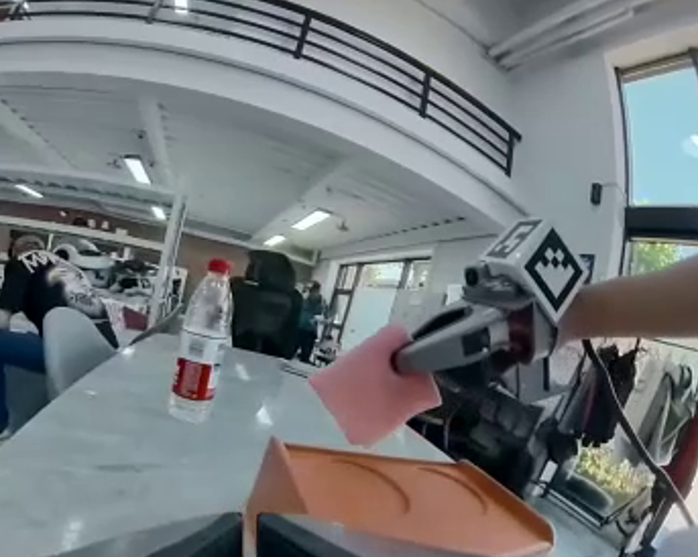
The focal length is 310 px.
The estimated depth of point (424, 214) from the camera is 417 cm.
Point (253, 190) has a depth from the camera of 431 cm.
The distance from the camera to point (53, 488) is 13 cm.
